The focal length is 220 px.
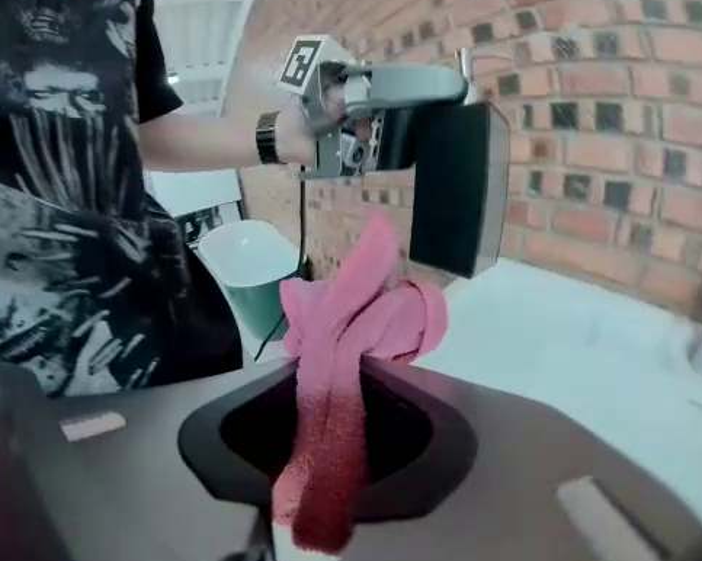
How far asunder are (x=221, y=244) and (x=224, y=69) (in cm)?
233.7

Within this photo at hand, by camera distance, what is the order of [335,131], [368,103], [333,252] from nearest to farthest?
[368,103], [335,131], [333,252]

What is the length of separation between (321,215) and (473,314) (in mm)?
883

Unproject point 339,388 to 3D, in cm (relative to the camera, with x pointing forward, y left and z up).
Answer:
(9.5, 0.5, -4.9)

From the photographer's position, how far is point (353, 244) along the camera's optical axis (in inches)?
36.10

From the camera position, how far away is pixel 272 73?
0.883 m

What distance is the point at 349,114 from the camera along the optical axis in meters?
0.165

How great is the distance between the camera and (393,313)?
11.4cm

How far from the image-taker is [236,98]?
1627 mm

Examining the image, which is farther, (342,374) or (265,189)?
(265,189)

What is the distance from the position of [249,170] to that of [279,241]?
1123mm

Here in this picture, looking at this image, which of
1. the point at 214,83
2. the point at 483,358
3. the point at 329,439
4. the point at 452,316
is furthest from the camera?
the point at 214,83

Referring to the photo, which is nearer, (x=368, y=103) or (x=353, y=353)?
(x=353, y=353)

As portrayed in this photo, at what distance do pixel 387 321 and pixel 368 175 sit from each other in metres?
0.672

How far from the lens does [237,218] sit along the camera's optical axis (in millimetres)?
2901

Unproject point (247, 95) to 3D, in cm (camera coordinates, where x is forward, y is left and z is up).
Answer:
(132.5, 86.8, 154.4)

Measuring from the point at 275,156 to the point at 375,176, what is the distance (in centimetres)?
51.0

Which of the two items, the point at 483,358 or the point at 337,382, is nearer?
the point at 337,382

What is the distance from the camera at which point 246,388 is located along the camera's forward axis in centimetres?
7.3

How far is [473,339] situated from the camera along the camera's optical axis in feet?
1.011

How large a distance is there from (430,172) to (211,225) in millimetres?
3592

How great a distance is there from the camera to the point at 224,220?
2.820 meters

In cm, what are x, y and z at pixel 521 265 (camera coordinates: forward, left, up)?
(40.0, -35.9, 2.2)
